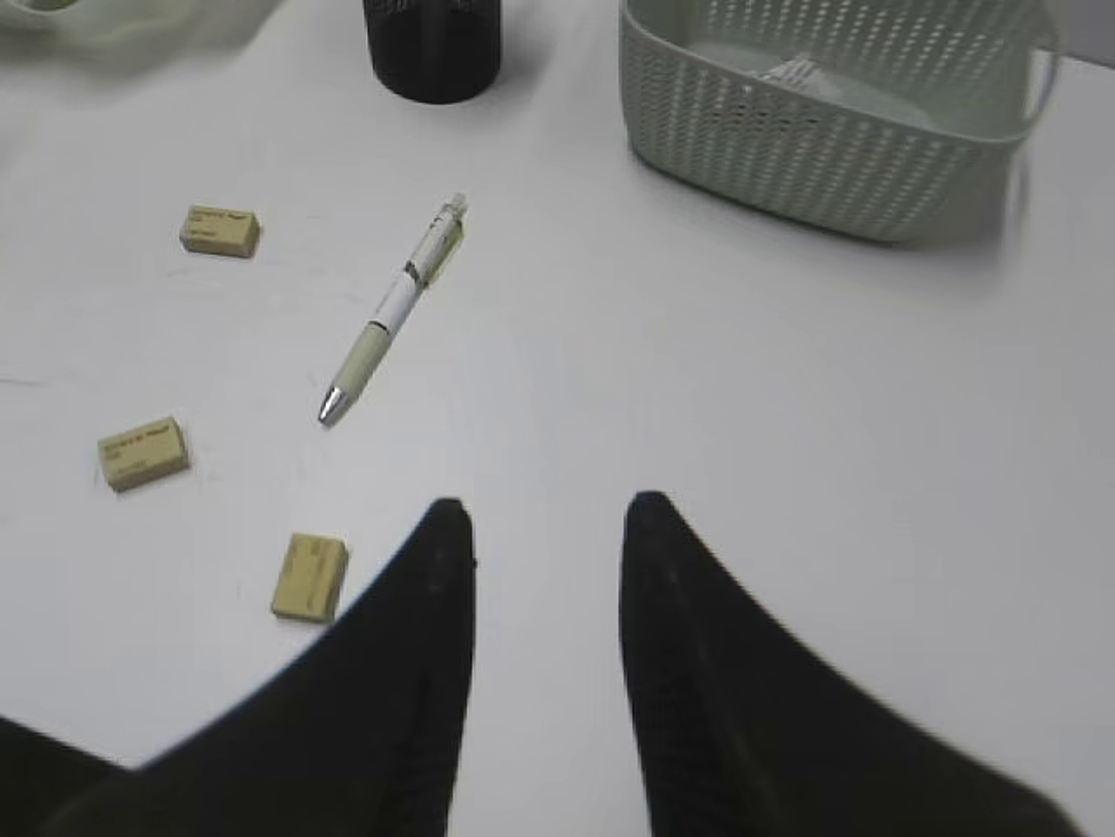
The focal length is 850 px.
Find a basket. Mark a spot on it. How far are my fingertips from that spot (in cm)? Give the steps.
Where the fingertips would meet: pixel (553, 565), depth ≈ 12.1 cm
Basket: pixel (817, 122), depth ≈ 38.4 cm
Ahead = object depth - fingertip depth = 38.4 - 12.1 = 26.3 cm
Right of the fingertips ≈ 11.6 cm
Down from the fingertips ≈ -14.3 cm
Total distance = sqrt(ahead^2 + right^2 + down^2) = sqrt(26.3^2 + 11.6^2 + (-14.3)^2) = 32.1 cm
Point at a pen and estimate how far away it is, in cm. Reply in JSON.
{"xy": [391, 311], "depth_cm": 39.4}
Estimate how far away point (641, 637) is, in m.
0.104
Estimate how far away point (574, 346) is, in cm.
39.9
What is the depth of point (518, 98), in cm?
47.9
